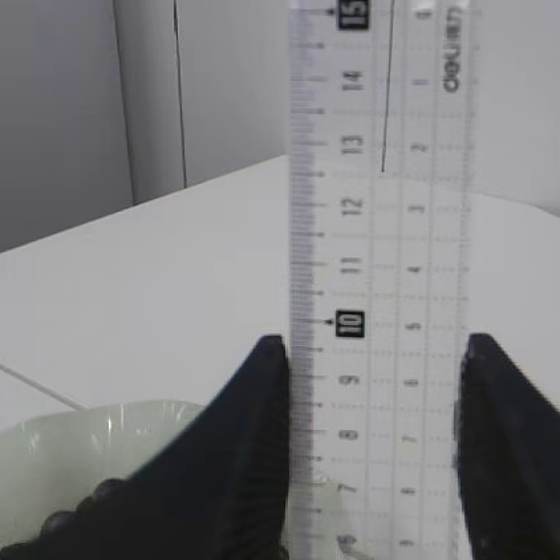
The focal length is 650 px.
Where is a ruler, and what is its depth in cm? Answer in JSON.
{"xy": [380, 242], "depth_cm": 10.8}
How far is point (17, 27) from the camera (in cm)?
106.8
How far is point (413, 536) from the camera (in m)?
0.117
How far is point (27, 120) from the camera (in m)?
1.121
